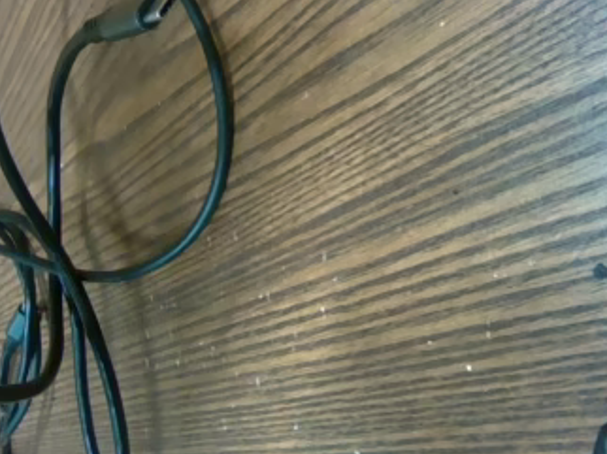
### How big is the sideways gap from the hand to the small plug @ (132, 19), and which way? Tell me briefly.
57 mm left to line up with the small plug @ (132, 19).

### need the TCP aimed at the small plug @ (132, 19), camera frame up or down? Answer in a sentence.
Shift up, then it points at the small plug @ (132, 19).

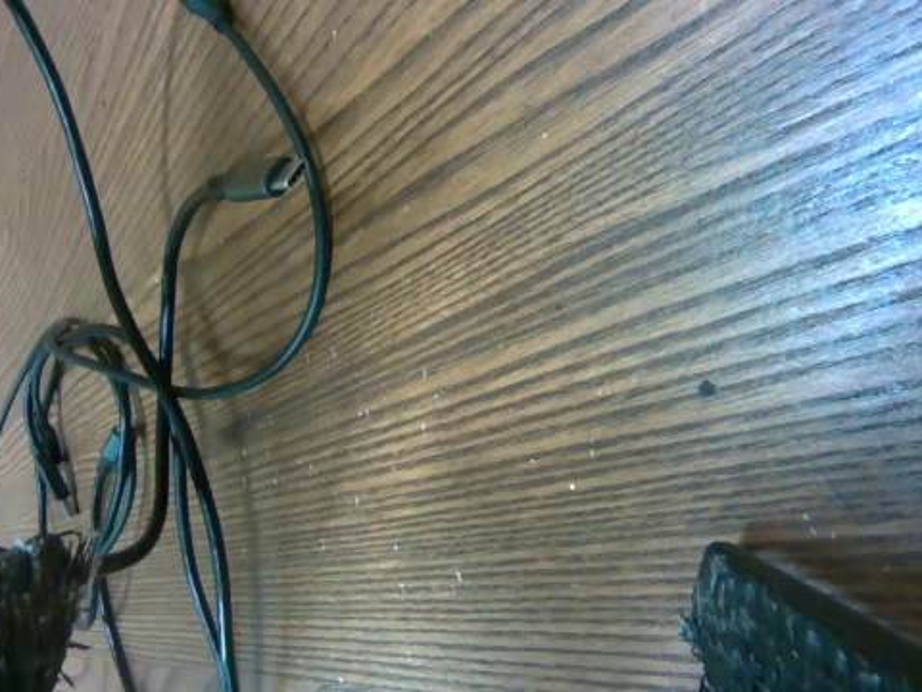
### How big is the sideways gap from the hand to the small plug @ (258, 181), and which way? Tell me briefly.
45 mm left to line up with the small plug @ (258, 181).

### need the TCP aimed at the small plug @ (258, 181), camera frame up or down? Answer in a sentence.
Shift up, then it points at the small plug @ (258, 181).

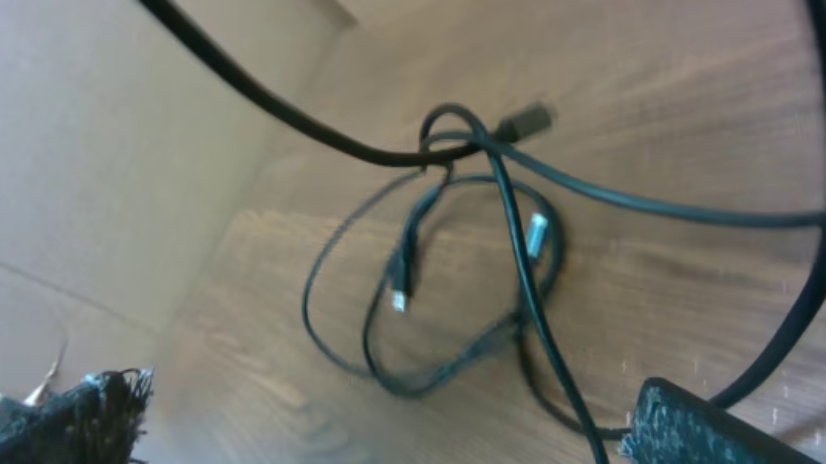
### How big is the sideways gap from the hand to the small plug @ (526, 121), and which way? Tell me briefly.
97 mm right to line up with the small plug @ (526, 121).

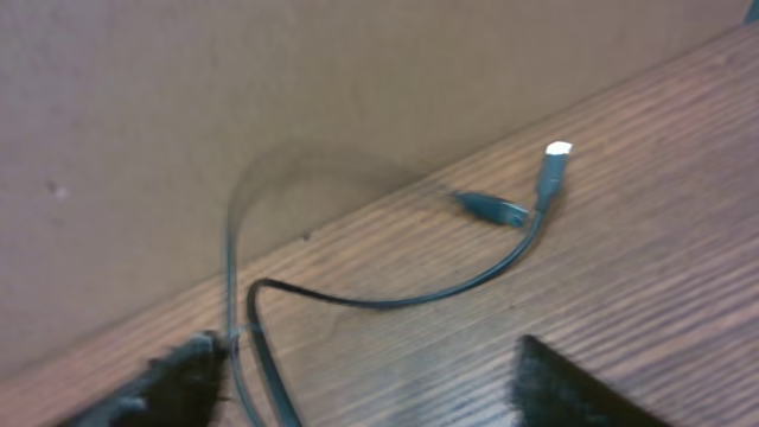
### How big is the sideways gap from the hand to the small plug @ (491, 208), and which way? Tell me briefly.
73 mm right to line up with the small plug @ (491, 208).

